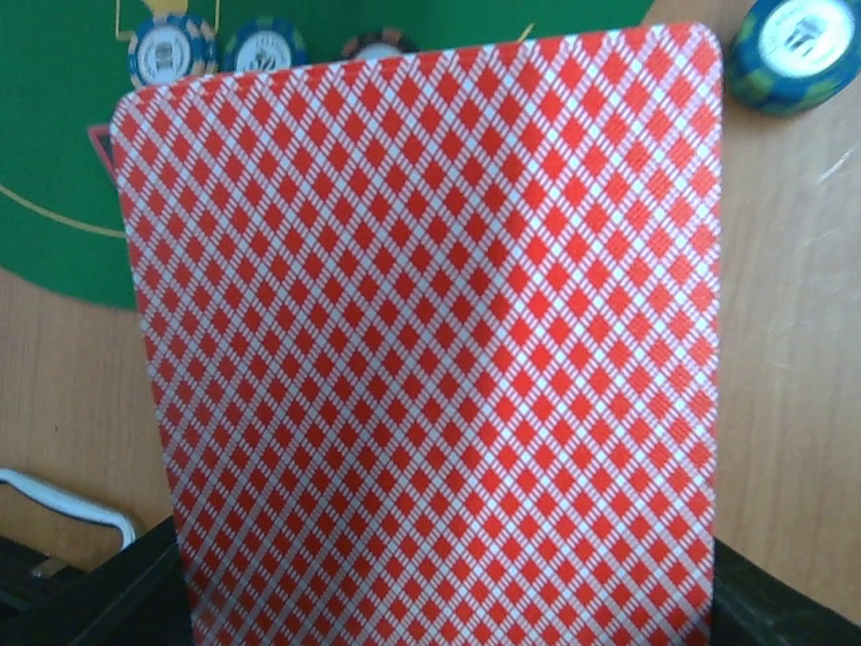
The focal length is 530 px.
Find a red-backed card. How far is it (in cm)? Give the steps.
Location: (425, 272)
Edge pixels: (145, 339), (715, 334)
Apparent span = √((715 - 145)² + (339 - 334)²) = 570 px
Actual span ≈ 6.4 cm
Distance = focal length · actual span / apparent span = 530 · 6.4 / 570 = 6.0 cm
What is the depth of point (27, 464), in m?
0.27
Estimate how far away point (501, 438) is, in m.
0.06
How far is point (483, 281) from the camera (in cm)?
5.5
